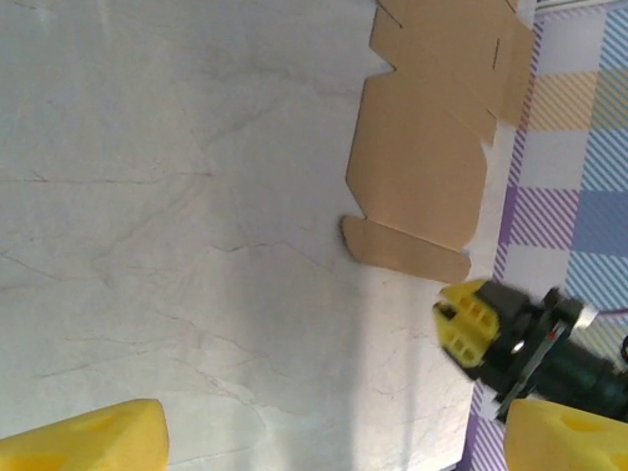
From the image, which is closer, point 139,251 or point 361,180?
point 139,251

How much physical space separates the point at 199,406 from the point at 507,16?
0.583 m

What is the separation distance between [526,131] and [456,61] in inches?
10.93

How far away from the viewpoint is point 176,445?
31.5cm

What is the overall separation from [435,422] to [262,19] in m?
0.483

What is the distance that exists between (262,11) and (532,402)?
313 millimetres

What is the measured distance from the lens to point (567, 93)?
2.331ft

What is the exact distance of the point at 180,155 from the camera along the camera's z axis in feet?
0.972

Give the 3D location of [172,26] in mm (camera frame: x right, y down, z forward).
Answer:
(-81, -119, 284)

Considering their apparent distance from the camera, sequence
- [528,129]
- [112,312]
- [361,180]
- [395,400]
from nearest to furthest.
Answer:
[112,312], [361,180], [395,400], [528,129]

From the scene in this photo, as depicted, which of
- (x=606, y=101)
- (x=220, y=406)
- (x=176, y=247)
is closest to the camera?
(x=176, y=247)

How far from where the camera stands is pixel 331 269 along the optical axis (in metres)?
0.410

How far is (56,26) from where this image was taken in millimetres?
240

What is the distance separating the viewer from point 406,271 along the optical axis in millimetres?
497

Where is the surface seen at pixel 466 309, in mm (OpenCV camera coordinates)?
(121, 58, 382)

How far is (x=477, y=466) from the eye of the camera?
71.0 centimetres

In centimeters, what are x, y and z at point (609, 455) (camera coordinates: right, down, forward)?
(4.2, 3.1, 6.7)

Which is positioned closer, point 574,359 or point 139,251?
point 139,251

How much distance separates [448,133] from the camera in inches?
20.94

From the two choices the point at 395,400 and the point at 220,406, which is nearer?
the point at 220,406

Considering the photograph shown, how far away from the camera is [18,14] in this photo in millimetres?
228

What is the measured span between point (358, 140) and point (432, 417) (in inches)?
13.85

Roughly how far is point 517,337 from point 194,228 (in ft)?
0.794
